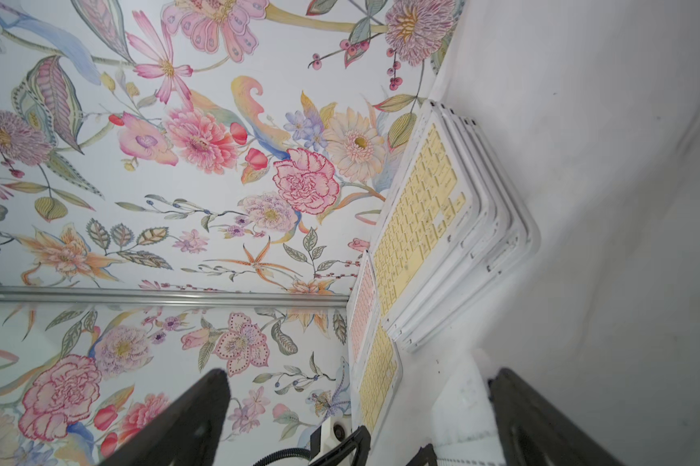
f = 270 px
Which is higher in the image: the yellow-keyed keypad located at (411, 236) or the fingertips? the yellow-keyed keypad located at (411, 236)
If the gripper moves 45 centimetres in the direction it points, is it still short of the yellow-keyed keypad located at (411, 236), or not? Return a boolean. false
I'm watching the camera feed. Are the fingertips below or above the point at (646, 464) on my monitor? above
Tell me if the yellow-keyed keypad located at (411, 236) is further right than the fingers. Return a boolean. true
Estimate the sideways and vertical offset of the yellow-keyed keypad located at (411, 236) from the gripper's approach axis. 5.8 centimetres to the right and 5.3 centimetres down
